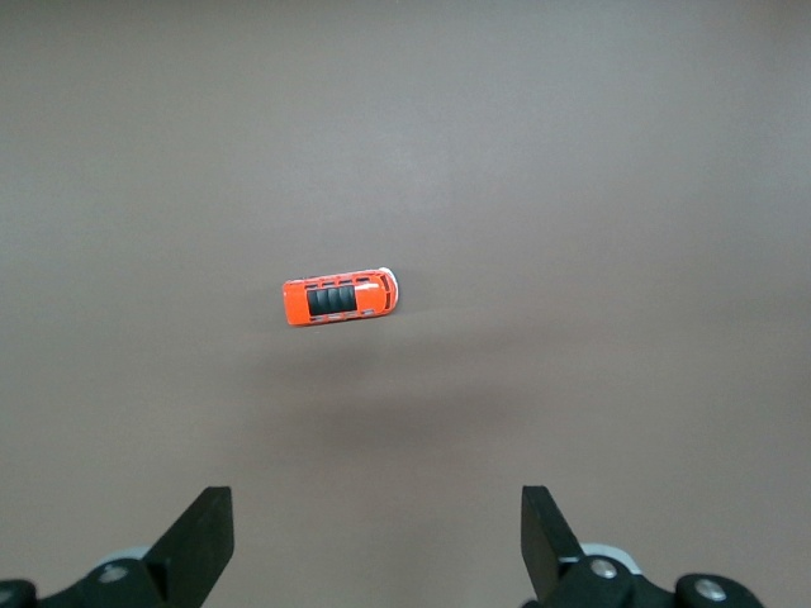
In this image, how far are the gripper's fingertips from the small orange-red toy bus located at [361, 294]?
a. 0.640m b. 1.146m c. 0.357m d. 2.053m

c

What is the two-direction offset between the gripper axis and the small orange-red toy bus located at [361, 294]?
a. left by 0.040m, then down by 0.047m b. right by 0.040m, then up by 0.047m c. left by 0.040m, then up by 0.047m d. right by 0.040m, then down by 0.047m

c

